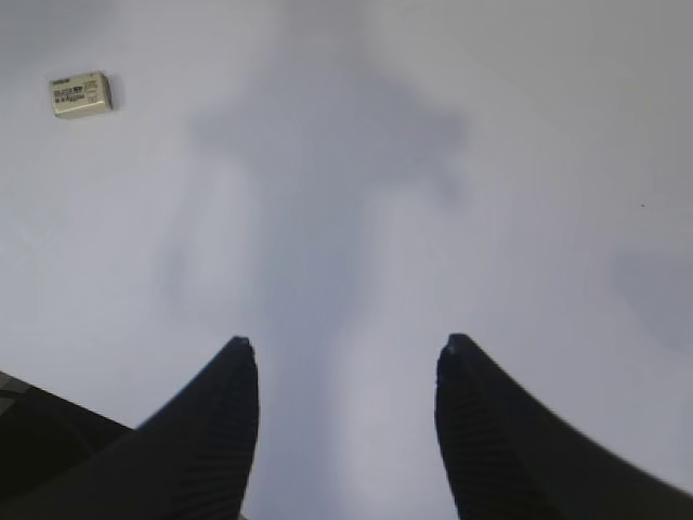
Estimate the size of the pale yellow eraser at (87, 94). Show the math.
Actual span ≈ 3.4 cm
Edge pixels: (52, 101), (109, 90)
Apparent span = √((109 − 52)² + (101 − 90)²) = 58 px
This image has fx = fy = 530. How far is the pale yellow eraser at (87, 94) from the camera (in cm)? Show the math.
Distance from the camera = focal length × actual span ÷ apparent span = 530 × 3.4 ÷ 58 = 31.1 cm
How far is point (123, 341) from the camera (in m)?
0.336
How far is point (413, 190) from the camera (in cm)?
33.5
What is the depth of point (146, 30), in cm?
34.0
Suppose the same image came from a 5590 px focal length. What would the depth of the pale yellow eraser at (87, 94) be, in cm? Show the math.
Distance from the camera = focal length × actual span ÷ apparent span = 5590 × 3.4 ÷ 58 = 327.7 cm
